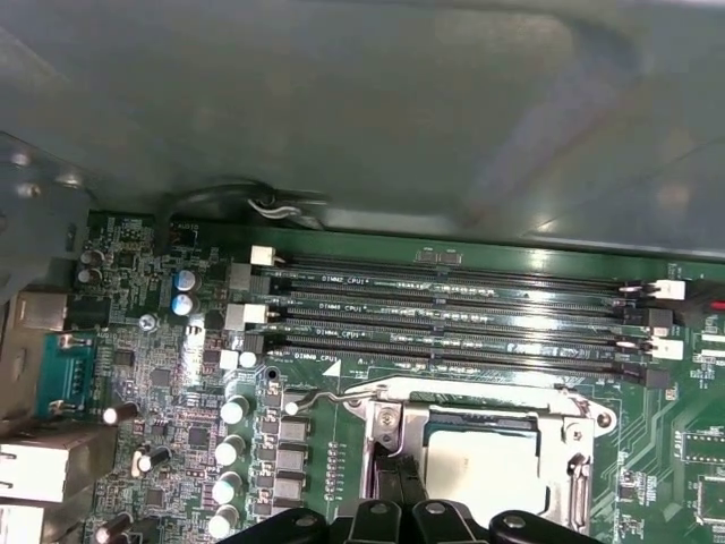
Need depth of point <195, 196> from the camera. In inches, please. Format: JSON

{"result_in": 5.3}

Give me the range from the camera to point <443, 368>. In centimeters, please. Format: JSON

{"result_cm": 16.9}

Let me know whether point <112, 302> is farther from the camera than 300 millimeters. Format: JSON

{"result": false}

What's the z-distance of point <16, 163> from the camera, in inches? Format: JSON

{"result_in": 4.2}

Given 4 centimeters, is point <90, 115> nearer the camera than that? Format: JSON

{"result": false}

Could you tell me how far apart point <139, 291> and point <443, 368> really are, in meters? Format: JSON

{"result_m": 0.121}

